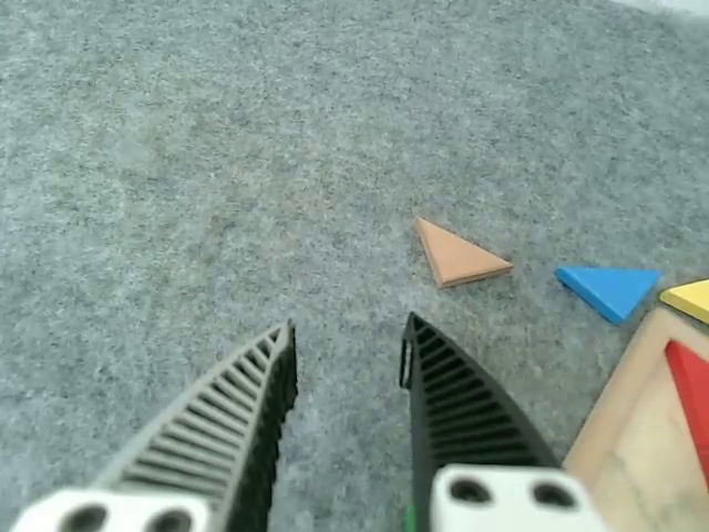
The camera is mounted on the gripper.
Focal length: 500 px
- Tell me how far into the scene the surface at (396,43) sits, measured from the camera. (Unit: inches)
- It's 12.6 inches away.
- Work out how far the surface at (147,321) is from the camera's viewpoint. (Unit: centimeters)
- 21.1 centimeters or so.
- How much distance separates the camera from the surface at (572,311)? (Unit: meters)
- 0.238 meters.
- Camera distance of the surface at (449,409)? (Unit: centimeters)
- It's about 9.5 centimeters away.
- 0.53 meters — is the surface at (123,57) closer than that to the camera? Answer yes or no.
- Yes.
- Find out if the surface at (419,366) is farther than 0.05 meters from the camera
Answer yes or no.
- Yes.
